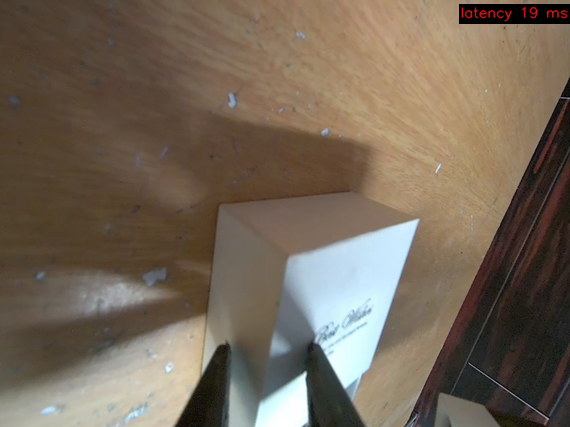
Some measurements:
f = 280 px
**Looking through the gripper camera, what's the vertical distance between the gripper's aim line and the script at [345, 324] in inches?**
Up: 0.2 in

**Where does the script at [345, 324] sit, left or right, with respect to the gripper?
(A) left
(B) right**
(B)

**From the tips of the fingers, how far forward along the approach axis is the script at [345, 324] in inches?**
0.3 in

